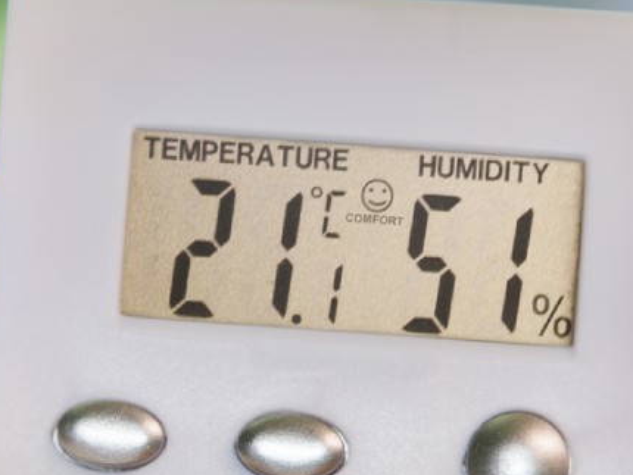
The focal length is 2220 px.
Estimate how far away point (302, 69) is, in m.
0.22
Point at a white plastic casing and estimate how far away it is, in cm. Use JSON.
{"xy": [342, 377], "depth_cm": 21.9}
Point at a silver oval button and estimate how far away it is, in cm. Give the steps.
Location: (109, 436)
Edges: (52, 433), (167, 438)
Apparent size = √((167 - 52)² + (438 - 433)²) = 115 px
True size ≈ 1.1 cm
Depth = focal length × true size / apparent size = 2220 × 1.1 / 115 = 21.2 cm
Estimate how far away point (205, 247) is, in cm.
22.1
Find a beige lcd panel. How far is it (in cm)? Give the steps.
Location: (351, 236)
Edges: (130, 222), (576, 253)
Apparent size = √((576 - 130)² + (253 - 222)²) = 447 px
True size ≈ 4.4 cm
Depth = focal length × true size / apparent size = 2220 × 4.4 / 447 = 21.9 cm
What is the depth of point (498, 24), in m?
0.22
